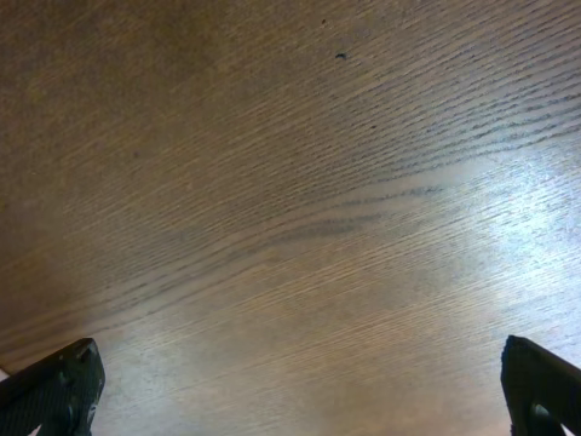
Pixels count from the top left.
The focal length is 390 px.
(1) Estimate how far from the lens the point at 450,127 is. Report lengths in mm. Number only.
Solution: 187
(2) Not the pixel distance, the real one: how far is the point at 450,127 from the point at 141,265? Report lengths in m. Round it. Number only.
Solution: 0.18
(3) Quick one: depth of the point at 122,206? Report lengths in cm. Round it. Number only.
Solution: 21
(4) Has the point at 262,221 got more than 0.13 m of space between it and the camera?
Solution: yes
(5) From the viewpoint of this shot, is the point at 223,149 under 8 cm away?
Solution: no
